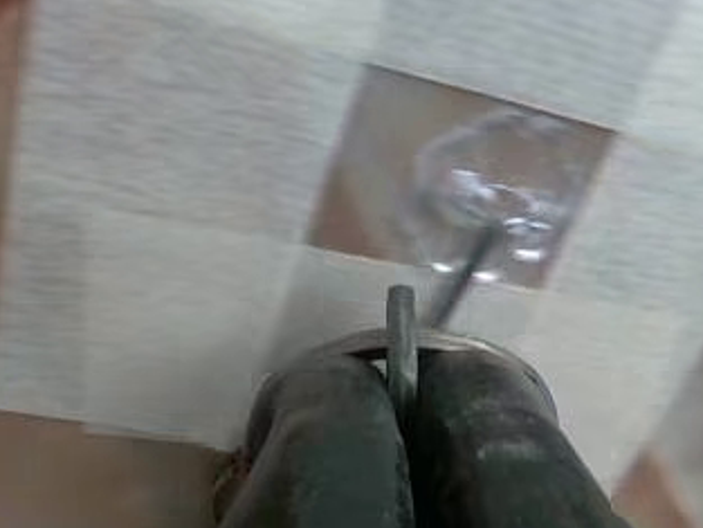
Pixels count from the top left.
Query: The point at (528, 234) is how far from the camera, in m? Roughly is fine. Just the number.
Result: 0.11
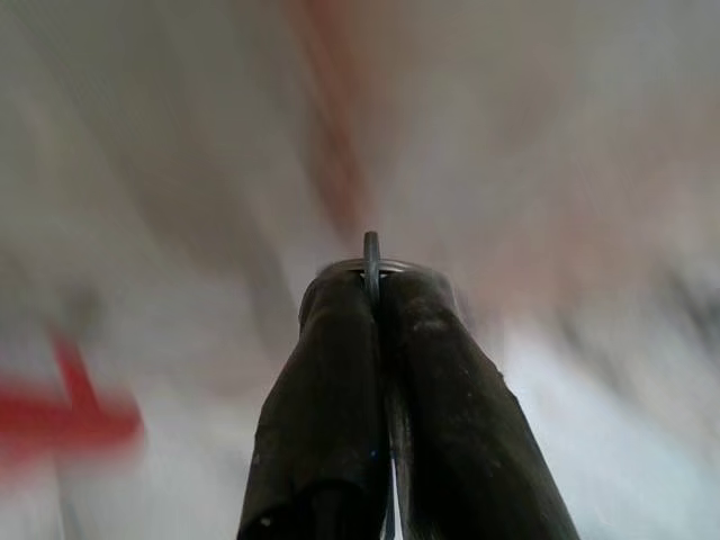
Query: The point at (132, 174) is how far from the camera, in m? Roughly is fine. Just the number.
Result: 0.83
